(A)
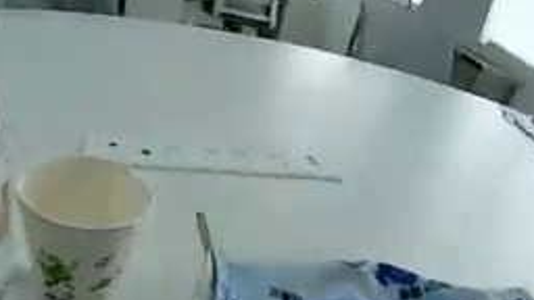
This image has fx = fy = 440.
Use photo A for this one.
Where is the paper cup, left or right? left
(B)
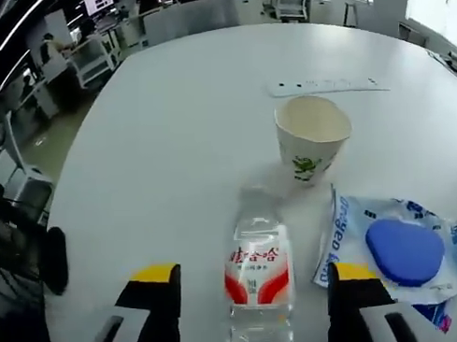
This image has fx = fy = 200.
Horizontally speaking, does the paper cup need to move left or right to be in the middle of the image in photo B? left
